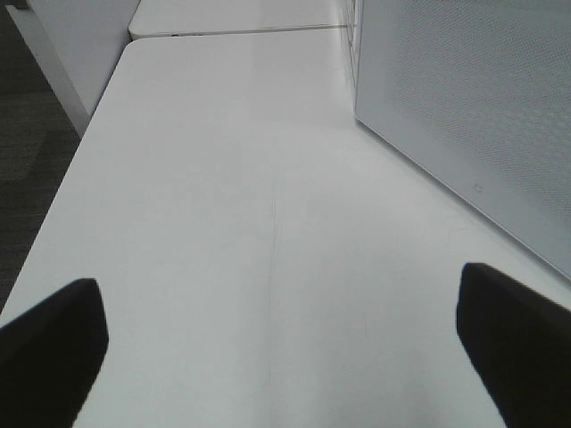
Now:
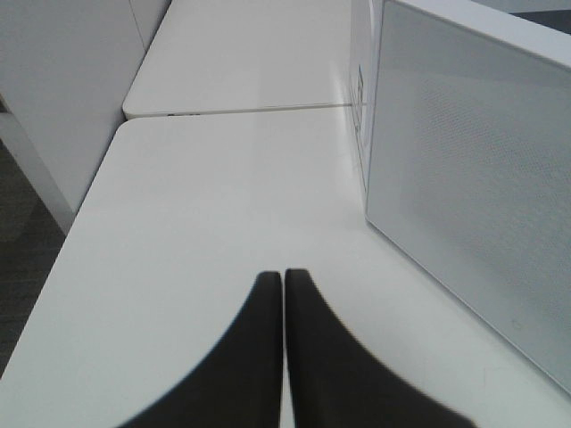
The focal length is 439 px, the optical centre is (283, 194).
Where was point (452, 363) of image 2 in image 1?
[422, 227]
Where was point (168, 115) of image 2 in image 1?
[172, 35]
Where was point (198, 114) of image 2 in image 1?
[201, 35]
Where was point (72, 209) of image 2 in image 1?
[88, 112]
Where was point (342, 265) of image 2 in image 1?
[331, 157]
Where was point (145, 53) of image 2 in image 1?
out of view
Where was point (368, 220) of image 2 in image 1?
[356, 118]
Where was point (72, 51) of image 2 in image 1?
out of view
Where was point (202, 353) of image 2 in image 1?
[208, 223]
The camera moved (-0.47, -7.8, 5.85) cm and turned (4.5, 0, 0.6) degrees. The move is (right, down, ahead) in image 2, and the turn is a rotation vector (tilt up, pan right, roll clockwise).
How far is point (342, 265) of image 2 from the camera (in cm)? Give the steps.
Same point in image 1: (331, 157)
Lens distortion: small
Corrected for the turn = (331, 157) rotated by (-4.5, 0, -0.6) degrees = (331, 191)
Shift in y = 191 − 265 = -74 px
Pixels from centre = 191 − 194 = -3 px
Depth = (focal length × move down − pixels from centre × move ahead) / shift = (439 × (-7.8) − (-3) × 5.85) / (-74) = (-3424.2 − (-17.55)) / (-74) = -3406.65 / (-74) = 46.0 cm
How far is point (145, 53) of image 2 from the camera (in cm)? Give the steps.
Same point in image 1: out of view, so can't triangulate
Depth ≈ 84.6 cm
